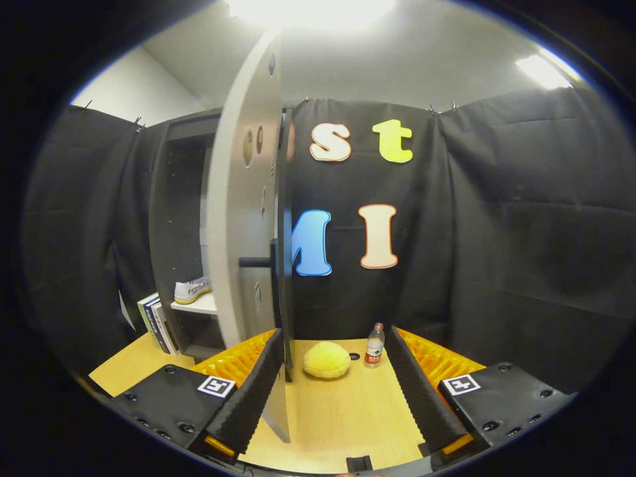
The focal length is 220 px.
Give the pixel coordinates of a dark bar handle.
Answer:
(258,262)

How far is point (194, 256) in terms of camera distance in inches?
29.05

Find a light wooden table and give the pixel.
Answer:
[340,417]

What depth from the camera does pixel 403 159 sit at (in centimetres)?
90.8

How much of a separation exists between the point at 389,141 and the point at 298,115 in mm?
477

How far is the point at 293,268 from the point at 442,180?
839 millimetres

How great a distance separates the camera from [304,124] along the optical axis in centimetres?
93.1

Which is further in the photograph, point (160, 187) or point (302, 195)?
point (302, 195)

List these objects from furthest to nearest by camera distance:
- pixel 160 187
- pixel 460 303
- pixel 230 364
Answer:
pixel 460 303, pixel 160 187, pixel 230 364

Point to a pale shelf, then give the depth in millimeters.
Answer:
(198,305), 569 millimeters

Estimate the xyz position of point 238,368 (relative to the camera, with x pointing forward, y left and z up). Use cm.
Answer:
(8.9, 4.4, -7.7)

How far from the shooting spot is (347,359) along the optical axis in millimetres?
646

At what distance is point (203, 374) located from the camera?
0.07 m

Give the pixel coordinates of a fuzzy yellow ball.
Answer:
[326,360]

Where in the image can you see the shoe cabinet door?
[244,218]

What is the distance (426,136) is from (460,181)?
32.9 cm

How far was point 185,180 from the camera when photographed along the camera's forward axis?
665 mm

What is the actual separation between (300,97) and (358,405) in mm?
1572

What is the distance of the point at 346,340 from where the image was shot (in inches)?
35.95

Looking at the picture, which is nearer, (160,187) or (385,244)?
(160,187)

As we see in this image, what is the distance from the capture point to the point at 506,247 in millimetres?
586

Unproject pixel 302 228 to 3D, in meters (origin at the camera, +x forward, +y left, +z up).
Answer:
(0.930, 0.067, 0.051)

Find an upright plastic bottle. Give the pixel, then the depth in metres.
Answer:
(375, 346), 0.651 metres
